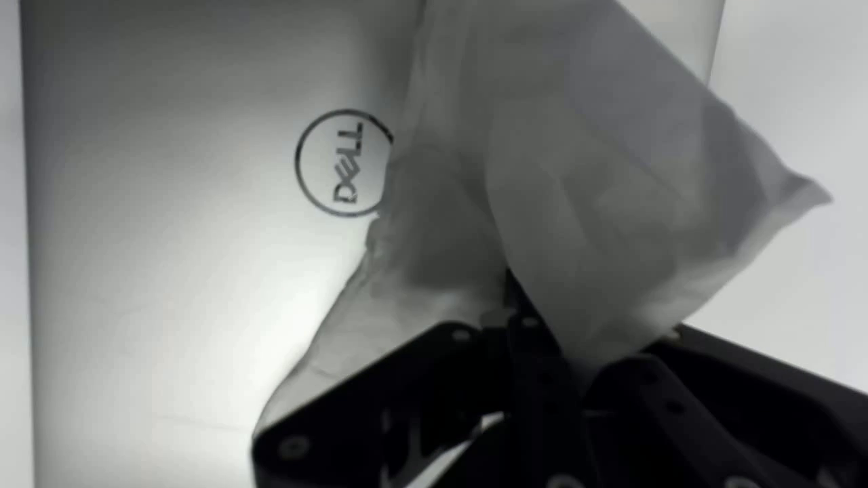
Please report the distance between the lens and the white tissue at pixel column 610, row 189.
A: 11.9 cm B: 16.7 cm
A
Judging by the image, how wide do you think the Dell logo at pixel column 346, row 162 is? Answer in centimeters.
3.3 cm
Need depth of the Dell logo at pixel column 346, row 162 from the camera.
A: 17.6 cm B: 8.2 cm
A
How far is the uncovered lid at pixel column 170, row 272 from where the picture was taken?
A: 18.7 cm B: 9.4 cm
A
